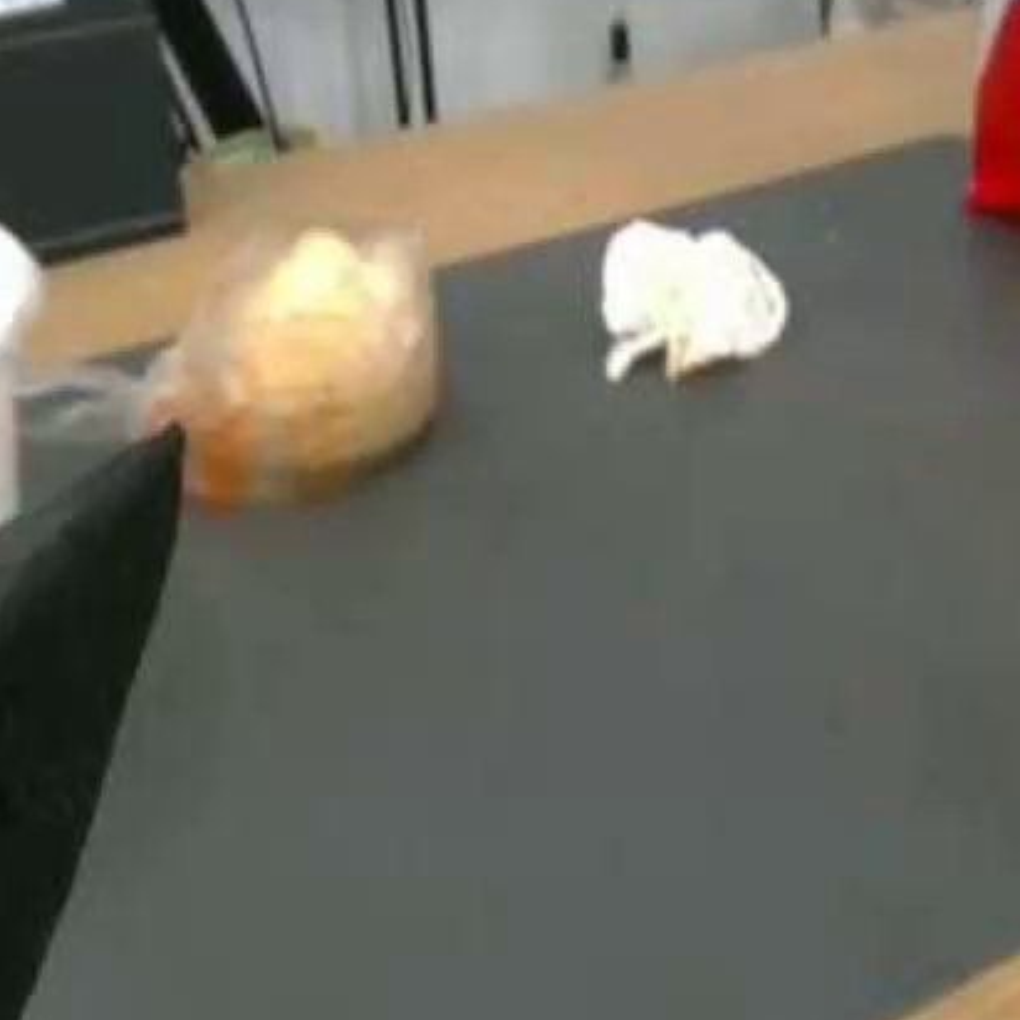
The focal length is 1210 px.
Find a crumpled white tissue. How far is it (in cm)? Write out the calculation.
Pixel: (694, 298)
Endpoints: (599, 301), (785, 294)
Size in pixels = sqrt((785 - 599)^2 + (301 - 294)^2) = 186 px
Actual size: about 7.0 cm
Distance from the camera = focal length * actual size / size in pixels = 1210 * 7.0 / 186 = 45.5 cm
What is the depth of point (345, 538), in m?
0.37
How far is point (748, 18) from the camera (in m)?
3.79
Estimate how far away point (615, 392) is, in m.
0.43
